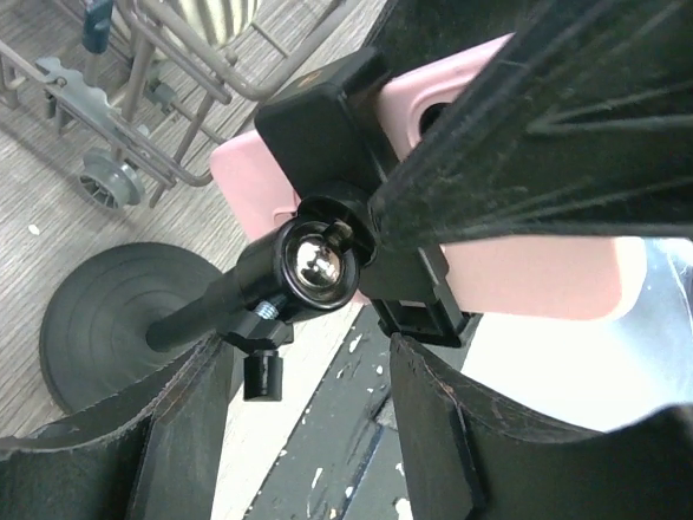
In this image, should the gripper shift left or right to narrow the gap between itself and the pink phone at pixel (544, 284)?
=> Right.
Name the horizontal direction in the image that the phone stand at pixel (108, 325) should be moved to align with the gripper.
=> Right.
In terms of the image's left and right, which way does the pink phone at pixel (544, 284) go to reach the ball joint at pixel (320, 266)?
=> Left.
